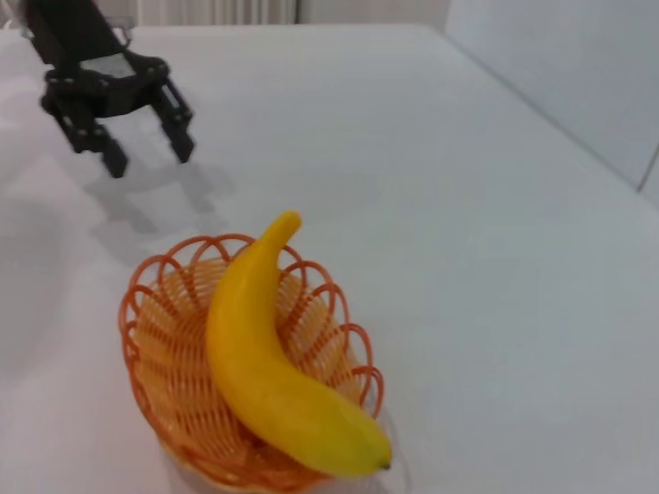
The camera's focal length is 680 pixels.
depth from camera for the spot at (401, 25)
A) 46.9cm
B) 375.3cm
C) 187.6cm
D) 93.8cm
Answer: D
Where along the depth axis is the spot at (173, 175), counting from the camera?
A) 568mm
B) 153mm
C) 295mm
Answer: A
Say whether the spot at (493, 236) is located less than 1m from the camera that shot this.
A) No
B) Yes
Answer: B
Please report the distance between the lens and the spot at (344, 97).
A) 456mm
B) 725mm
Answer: B
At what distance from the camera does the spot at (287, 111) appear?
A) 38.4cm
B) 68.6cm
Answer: B
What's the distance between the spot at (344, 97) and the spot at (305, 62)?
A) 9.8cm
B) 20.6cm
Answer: A
